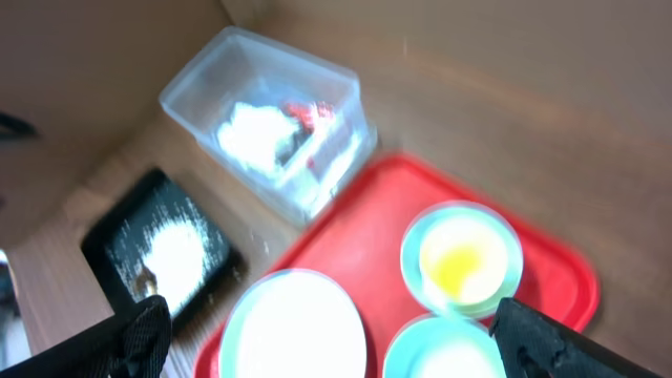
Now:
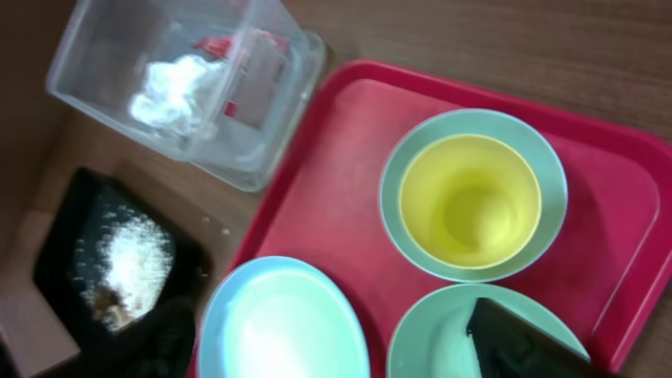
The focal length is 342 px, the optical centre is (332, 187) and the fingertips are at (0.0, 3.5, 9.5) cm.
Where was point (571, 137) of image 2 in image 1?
[532, 242]
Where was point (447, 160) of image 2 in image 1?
[455, 232]
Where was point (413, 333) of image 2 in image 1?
[404, 348]
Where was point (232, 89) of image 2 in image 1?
[317, 151]
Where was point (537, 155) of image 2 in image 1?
[508, 246]
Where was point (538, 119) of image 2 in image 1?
[515, 224]
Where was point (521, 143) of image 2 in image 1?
[501, 235]
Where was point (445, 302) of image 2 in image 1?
[427, 332]
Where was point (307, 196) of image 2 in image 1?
[340, 237]
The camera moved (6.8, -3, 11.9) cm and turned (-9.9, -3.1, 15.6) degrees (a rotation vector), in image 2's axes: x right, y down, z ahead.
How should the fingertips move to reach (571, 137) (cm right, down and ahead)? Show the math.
In image 1: (532, 242)
Lens distortion: small
With the camera's turn undone = (532, 242) rotated by (9.9, 3.1, -15.6) degrees = (557, 124)
Shift in x = 557 − 571 = -14 px
Pixels from centre = 557 − 332 = 225 px
Depth = (focal length × move right − pixels from centre × move ahead) / shift = (342 × 6.8 − 225 × 11.9) / (-14) = (2325.6 − 2677.5) / (-14) = -351.9 / (-14) = 25.1 cm
Right of the camera ≈ 17.8 cm
Down from the camera ≈ -3.8 cm
From the fingertips = (right, down, depth) − fingertips = (17.8, -3.8, 25.1) − (0.0, 3.5, 9.5) = (17.8, -7.3, 15.6) cm
Between the fingers? no
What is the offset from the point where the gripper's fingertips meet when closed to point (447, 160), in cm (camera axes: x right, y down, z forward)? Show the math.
In image 1: (455, 232)
Lens distortion: small
With the camera's turn undone = (455, 232) rotated by (9.9, 3.1, -15.6) degrees = (476, 136)
Shift in x = 476 − 447 = 29 px
Pixels from centre = 476 − 332 = 144 px
Depth = (focal length × move right − pixels from centre × move ahead) / shift = (342 × 6.8 − 144 × 11.9) / 29 = (2325.6 − 1713.6) / 29 = 612 / 29 = 21.1 cm
Right of the camera = (x − centre x) × depth / focal length = (447 − 332) × 21.1 / 342 = 7.1 cm
Down from the camera = (y − centre y) × depth / focal length = (160 − 187) × 21.1 / 342 = -1.7 cm
From the fingertips = (right, down, depth) − fingertips = (7.1, -1.7, 21.1) − (0.0, 3.5, 9.5) = (7.1, -5.2, 11.6) cm
Between the fingers? no
